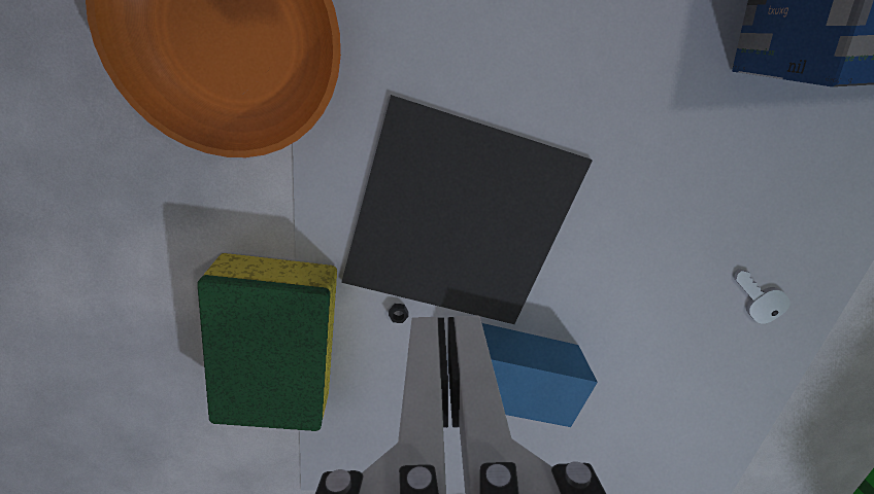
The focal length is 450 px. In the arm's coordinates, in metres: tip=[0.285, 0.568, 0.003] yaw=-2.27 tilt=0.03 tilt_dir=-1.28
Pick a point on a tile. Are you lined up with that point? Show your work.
Tile: pixel (460, 212)
Where the gripper would land: (433, 215)
Offset right in the image ≈ 0.014 m
Offset up in the image ≈ 0.001 m
Image right, in the arm's axes = (cos(yaw), sin(yaw)) = (cos(-2.27), sin(-2.27)) = (-0.644, -0.765)
Image up, in the arm's axes = (-sin(yaw), cos(yaw)) = (0.765, -0.644)
Move = offset right × image right + offset up × image up = 0.014 × (-0.644, -0.765) + 0.001 × (0.765, -0.644) = (-0.008, -0.011) m
Goal = tip + move = (0.285, 0.568) + (-0.008, -0.011) = (0.277, 0.557) m
Length of the move = √((-0.008)² + (-0.011)²) = 0.014 m
Lined up (within 0.02 m)? 0.014 < 0.02, so yes
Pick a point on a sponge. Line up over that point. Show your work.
Sponge: pixel (267, 341)
Where the gripper would land: (433, 215)
Offset right in the image ≈ -0.083 m
Offset up in the image ≈ -0.053 m
Image right, in the arm's axes = (cos(yaw), sin(yaw)) = (cos(-2.27), sin(-2.27)) = (-0.644, -0.765)
Image up, in the arm's axes = (-sin(yaw), cos(yaw)) = (0.765, -0.644)
Move = offset right × image right + offset up × image up = -0.083 × (-0.644, -0.765) + (-0.053) × (0.765, -0.644) = (0.013, 0.098) m
Goal = tip + move = (0.285, 0.568) + (0.013, 0.098) = (0.298, 0.666) m
Length of the move = √(0.013² + 0.098²) = 0.099 m
Lined up already (within 0.02 m)? 0.099 ≥ 0.02, so no
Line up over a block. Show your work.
Block: pixel (539, 376)
Where the gripper would land: (433, 215)
Offset right in the image ≈ 0.054 m
Offset up in the image ≈ -0.081 m
Image right, in the arm's axes = (cos(yaw), sin(yaw)) = (cos(-2.27), sin(-2.27)) = (-0.644, -0.765)
Image up, in the arm's axes = (-sin(yaw), cos(yaw)) = (0.765, -0.644)
Move = offset right × image right + offset up × image up = 0.054 × (-0.644, -0.765) + (-0.081) × (0.765, -0.644) = (-0.097, 0.011) m
Goal = tip + move = (0.285, 0.568) + (-0.097, 0.011) = (0.188, 0.579) m
Length of the move = √((-0.097)² + 0.011²) = 0.098 m
Lined up already (within 0.02 m)? 0.098 ≥ 0.02, so no
